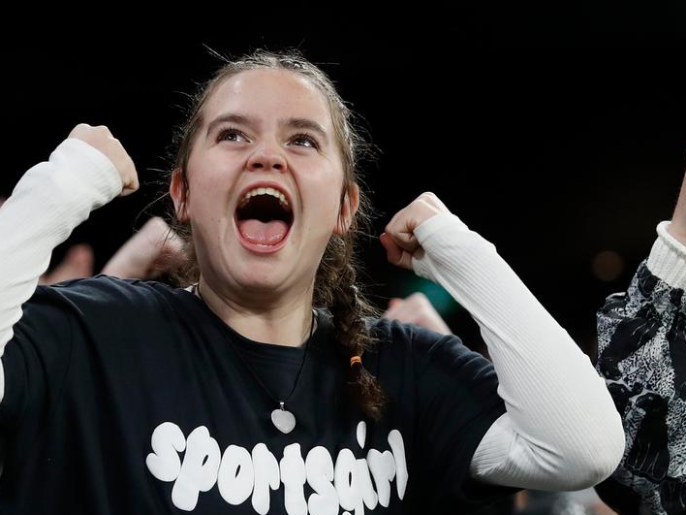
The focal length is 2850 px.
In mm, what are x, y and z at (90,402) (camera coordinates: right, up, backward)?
(-320, -184, -3633)

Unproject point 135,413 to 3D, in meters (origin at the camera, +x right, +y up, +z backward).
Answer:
(-0.26, -0.20, -3.63)

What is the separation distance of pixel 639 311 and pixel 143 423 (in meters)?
0.92

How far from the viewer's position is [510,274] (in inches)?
159

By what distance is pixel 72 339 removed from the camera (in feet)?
12.0

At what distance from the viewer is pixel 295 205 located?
3990 mm

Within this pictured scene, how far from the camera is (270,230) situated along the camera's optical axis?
13.2 feet

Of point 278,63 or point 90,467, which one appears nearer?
point 90,467

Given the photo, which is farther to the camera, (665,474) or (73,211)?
(665,474)

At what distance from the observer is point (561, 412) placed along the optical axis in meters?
3.84

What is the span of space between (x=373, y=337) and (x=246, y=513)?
2.15ft

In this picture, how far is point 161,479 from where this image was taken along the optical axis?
3584mm

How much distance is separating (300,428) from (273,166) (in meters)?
0.38

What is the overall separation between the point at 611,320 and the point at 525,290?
30 cm

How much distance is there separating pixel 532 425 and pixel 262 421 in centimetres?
37

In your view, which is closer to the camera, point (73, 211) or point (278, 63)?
point (73, 211)

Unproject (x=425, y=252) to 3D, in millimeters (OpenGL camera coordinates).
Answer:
(121, 7, -4166)

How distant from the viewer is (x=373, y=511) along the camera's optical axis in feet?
12.7

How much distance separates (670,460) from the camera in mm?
4257

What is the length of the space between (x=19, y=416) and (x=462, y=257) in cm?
81

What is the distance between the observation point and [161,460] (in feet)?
11.8
